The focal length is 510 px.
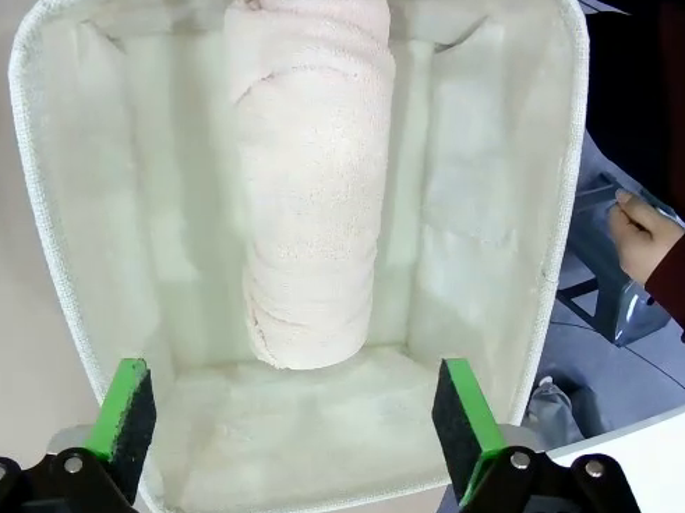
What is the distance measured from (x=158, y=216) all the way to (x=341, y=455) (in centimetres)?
18.6

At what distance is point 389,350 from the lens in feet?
1.218

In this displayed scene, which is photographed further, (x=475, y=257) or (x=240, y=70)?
(x=475, y=257)

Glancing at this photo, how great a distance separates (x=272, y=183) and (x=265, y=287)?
6.3 cm

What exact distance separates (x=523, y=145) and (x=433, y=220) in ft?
0.314

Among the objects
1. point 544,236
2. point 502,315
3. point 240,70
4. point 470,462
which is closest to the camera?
point 470,462

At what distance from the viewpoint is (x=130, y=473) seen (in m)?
0.102

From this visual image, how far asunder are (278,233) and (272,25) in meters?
0.101

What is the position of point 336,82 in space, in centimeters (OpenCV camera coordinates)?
(-0.2, -7.4, 20.9)

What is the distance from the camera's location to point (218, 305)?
33.2 centimetres

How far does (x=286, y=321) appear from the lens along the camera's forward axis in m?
0.277

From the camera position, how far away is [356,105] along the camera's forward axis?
0.217m

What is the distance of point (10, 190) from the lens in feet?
0.870

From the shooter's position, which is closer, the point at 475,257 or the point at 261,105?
the point at 261,105

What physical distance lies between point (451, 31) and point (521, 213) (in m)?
0.107

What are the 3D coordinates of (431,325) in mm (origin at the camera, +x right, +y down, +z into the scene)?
(63, 48, 350)

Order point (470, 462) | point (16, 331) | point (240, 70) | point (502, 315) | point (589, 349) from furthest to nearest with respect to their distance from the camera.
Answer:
point (589, 349) → point (16, 331) → point (502, 315) → point (240, 70) → point (470, 462)

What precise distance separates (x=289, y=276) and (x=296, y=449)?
0.384 ft

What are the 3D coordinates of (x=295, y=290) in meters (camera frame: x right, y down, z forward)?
(-0.025, 0.018, 0.266)

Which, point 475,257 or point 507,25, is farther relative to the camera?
point 475,257

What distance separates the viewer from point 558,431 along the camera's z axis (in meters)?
1.650

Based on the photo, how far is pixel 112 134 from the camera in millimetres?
228

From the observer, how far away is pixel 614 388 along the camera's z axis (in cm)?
183.1
